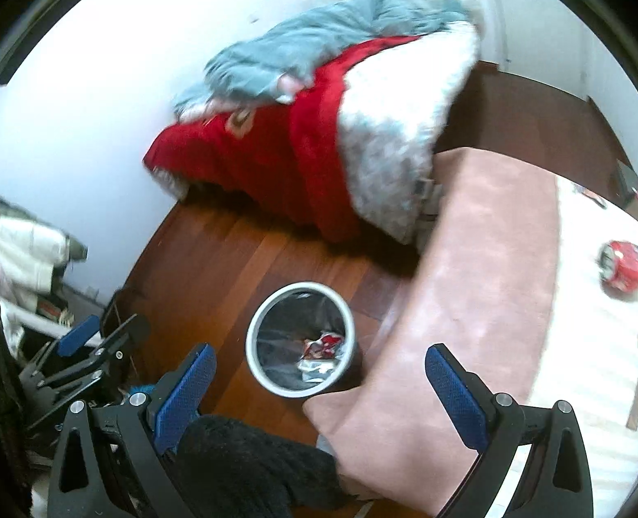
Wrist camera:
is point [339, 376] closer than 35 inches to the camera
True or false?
True.
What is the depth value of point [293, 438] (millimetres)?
615 millimetres.
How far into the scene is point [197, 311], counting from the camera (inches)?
39.2 inches.
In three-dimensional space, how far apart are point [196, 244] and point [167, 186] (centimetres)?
53.2 centimetres.
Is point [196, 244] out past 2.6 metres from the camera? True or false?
False.
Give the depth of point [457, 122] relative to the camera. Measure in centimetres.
104.9 centimetres.
